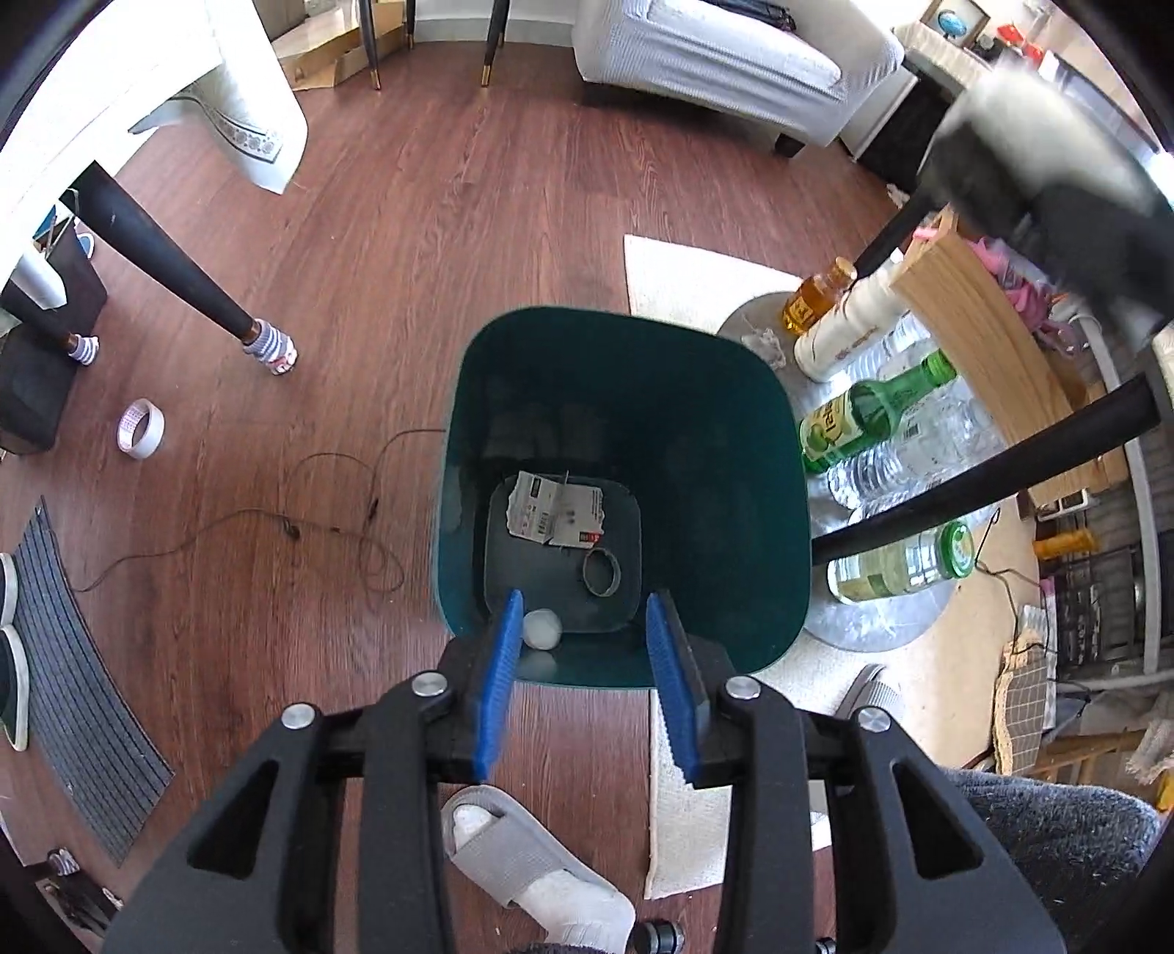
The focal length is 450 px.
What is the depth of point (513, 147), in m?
0.713
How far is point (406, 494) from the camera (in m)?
0.497
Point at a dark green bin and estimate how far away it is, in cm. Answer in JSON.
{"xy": [734, 469], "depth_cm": 35.2}
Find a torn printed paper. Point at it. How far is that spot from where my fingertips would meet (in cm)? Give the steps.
Where the fingertips would meet: pixel (581, 603), depth ≈ 13.1 cm
Torn printed paper: pixel (558, 509), depth ≈ 51.5 cm
Ahead = object depth - fingertip depth = 51.5 - 13.1 = 38.4 cm
Right of the fingertips ≈ -2.7 cm
Down from the fingertips ≈ -0.8 cm
Total distance = sqrt(ahead^2 + right^2 + down^2) = sqrt(38.4^2 + (-2.7)^2 + (-0.8)^2) = 38.5 cm
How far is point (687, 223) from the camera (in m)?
0.722
